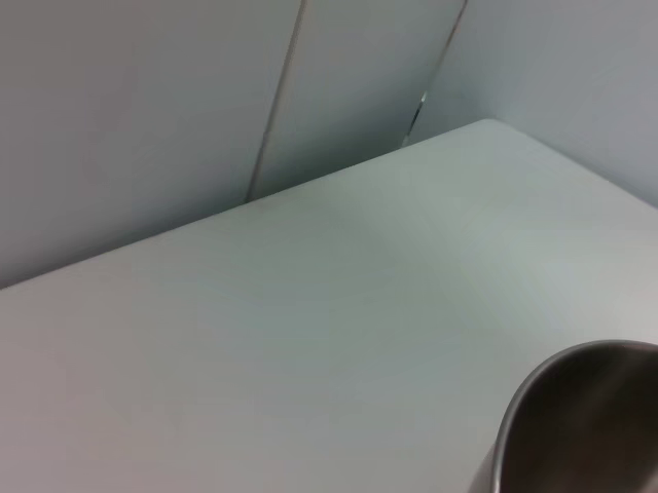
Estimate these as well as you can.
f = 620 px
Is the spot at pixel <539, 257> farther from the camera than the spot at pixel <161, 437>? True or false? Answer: true
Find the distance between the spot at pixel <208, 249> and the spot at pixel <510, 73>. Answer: 486 mm
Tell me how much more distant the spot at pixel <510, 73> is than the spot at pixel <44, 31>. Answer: 474 mm
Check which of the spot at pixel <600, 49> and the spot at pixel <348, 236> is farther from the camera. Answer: the spot at pixel <600, 49>
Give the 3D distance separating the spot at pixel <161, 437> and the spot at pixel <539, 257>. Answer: 344 mm
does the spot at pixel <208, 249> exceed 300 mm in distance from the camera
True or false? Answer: true
